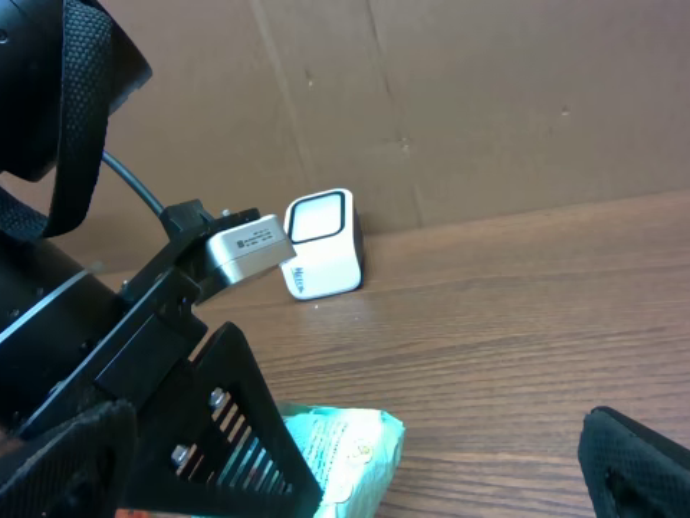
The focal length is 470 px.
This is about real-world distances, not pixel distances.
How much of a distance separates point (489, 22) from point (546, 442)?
0.434 metres

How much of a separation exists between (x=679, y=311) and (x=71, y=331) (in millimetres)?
404

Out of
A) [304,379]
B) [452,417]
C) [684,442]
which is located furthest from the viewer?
[304,379]

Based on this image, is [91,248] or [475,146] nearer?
[475,146]

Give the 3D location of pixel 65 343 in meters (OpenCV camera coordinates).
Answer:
(-0.087, 0.026, 0.147)

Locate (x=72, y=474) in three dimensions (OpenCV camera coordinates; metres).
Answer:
(-0.045, 0.035, 0.078)

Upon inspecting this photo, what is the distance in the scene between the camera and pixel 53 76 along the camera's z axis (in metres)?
0.141

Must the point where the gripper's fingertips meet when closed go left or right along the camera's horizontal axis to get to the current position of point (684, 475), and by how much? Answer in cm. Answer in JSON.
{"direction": "right", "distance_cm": 4.5}

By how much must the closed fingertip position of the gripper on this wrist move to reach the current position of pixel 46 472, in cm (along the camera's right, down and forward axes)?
(-4.8, -0.2, -2.3)

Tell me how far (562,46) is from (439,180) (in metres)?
0.205

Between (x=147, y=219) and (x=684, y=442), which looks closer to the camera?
(x=684, y=442)

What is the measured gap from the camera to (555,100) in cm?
51.9

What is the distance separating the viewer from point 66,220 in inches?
5.95

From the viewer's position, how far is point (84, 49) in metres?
0.136

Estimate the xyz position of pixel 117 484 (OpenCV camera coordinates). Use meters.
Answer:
(-0.044, 0.044, 0.091)

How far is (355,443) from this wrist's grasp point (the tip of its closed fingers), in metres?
0.111

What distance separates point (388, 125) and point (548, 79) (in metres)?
0.193

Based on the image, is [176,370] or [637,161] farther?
[637,161]

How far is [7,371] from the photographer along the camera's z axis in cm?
13.9

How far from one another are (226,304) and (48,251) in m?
0.454

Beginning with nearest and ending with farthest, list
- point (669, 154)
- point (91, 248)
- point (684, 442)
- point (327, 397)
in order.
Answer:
1. point (684, 442)
2. point (327, 397)
3. point (669, 154)
4. point (91, 248)

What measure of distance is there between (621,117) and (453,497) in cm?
45.0

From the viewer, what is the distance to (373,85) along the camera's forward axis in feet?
1.895

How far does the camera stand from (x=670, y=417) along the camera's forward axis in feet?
0.907

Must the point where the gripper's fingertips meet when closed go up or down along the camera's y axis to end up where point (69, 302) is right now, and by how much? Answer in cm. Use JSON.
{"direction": "up", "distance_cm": 2.0}

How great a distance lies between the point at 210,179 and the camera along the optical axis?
0.725 meters

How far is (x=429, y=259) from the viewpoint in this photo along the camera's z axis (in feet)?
1.820
